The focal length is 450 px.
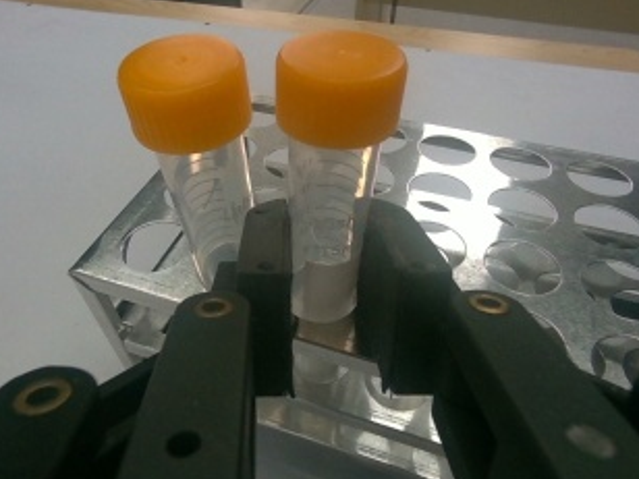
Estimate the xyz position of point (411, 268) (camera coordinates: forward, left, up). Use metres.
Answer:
(0.076, -0.015, -0.005)

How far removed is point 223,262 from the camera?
0.089m

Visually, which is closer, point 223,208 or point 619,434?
point 619,434

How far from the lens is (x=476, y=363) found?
0.064 m

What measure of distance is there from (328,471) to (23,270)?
0.544 ft

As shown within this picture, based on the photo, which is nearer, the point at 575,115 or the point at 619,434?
the point at 619,434

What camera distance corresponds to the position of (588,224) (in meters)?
0.132

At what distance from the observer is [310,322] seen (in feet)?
0.324

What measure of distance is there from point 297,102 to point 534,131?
0.281m

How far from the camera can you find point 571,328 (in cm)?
10.5

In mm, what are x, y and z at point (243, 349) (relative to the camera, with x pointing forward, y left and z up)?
(62, 11, -15)

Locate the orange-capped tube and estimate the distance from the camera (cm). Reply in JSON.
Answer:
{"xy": [335, 171], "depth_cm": 6.9}

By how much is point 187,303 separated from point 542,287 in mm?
92

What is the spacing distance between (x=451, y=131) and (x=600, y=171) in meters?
0.048

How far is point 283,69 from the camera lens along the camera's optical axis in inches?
2.42

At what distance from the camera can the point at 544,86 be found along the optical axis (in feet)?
1.123

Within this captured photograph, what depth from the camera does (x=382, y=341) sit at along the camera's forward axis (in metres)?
0.084

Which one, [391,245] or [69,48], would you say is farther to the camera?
[69,48]
